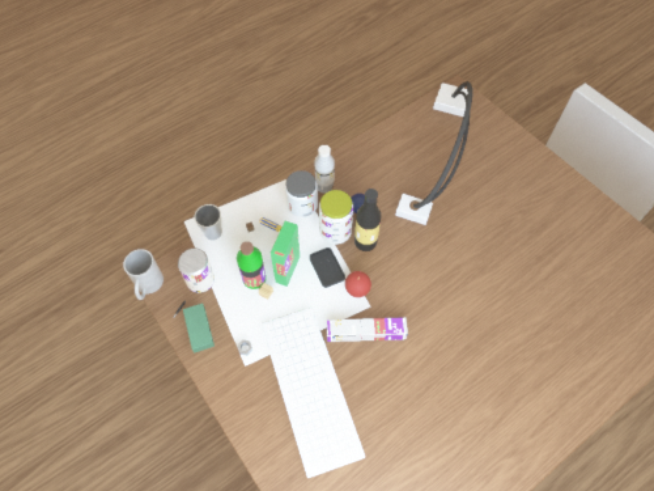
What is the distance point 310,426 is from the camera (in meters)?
1.311

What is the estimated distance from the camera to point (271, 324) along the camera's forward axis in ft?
4.655

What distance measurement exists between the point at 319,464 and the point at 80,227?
1.558m

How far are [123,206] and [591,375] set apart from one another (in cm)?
182.5

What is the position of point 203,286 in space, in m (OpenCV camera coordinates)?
(-0.310, 0.101, 1.443)

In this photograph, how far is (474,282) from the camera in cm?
149.4

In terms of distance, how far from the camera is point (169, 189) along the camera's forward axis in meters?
2.431

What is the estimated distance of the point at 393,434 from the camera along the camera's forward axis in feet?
4.342

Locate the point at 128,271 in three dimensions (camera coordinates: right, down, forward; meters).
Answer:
(-0.493, 0.065, 1.421)

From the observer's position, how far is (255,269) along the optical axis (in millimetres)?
1385

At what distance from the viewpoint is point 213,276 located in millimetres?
1474

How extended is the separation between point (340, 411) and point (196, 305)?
1.392 ft

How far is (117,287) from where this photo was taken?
2.218 meters

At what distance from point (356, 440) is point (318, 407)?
0.106m

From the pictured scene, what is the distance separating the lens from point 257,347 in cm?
140.9

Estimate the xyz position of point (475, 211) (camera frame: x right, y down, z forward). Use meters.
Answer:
(0.397, -0.093, 1.591)

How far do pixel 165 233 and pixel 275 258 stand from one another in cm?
111.3
